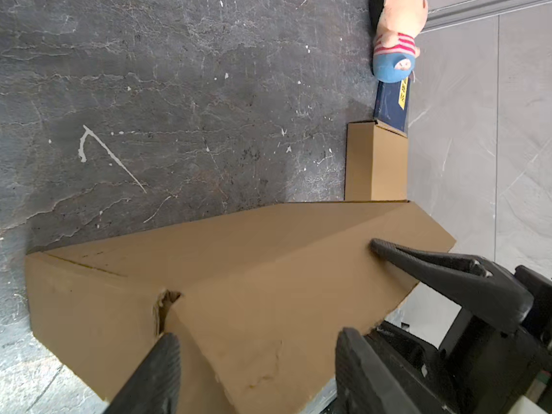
lateral offset of the paper box at 248,292 from the gripper fingers? 0.003 m left
Tell me whether the jaws would still fall short of the paper box at 248,292 once pushed 0.07 m along their axis. No
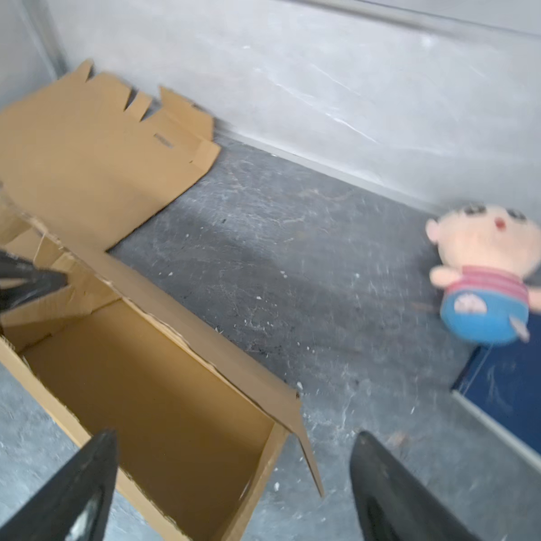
lateral offset of the plush doll at 490,276 from the gripper fingers? 0.312 m right
Tell me whether the jaws would still fall short of the box at 148,389 once pushed 0.1 m along their axis. Yes
